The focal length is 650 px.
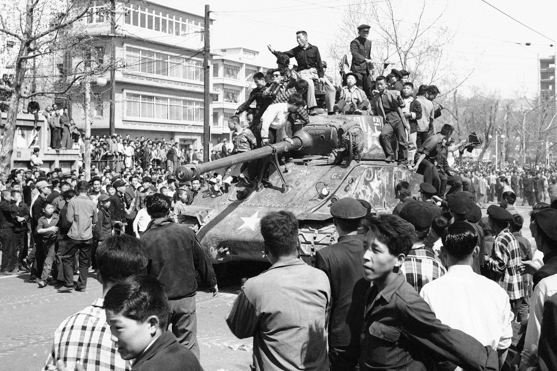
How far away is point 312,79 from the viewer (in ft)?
41.0

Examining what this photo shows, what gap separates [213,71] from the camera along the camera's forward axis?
197ft

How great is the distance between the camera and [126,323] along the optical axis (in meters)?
2.77

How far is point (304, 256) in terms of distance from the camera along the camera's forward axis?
924 cm

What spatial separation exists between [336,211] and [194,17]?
173 feet

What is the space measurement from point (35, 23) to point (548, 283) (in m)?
21.4

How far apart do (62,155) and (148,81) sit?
25137 millimetres

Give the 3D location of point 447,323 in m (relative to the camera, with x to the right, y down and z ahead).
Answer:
(1.00, 0.82, 3.80)

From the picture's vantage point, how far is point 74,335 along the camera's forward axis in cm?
336

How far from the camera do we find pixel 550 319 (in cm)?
304

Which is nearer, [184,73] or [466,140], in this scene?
[466,140]

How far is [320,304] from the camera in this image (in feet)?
13.4

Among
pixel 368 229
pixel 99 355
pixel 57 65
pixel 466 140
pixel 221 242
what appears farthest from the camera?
pixel 57 65

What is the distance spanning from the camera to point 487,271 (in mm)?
6409

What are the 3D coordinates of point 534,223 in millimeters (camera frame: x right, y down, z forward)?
(2224, 331, 5577)

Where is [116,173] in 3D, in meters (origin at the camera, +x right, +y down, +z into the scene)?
(-5.50, -0.41, 21.91)

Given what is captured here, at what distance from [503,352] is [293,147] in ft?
24.3

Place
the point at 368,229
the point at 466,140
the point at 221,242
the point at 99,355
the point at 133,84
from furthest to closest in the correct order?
the point at 133,84 → the point at 466,140 → the point at 221,242 → the point at 368,229 → the point at 99,355

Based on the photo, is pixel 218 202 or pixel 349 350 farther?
pixel 218 202

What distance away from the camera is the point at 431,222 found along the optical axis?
17.7ft

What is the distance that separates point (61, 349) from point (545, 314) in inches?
95.8

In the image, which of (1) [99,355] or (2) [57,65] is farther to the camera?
(2) [57,65]

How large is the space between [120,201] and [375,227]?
11076mm
